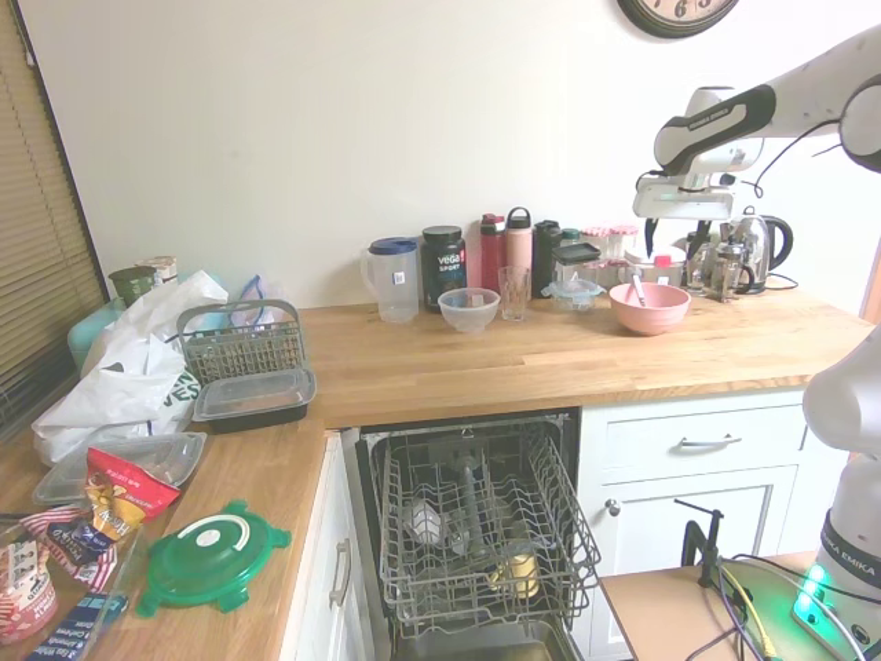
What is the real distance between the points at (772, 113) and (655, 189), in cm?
33.5
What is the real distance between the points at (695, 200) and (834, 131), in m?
0.36
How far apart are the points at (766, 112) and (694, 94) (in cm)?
27.3
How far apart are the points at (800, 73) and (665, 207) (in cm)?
39.0
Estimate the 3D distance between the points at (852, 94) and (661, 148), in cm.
30.3
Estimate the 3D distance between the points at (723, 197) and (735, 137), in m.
0.30
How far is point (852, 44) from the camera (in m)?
0.65
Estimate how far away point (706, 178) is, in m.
1.03
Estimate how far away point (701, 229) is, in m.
1.12
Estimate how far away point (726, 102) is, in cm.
80.3
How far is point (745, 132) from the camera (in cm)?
78.4
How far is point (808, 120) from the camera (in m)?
0.72
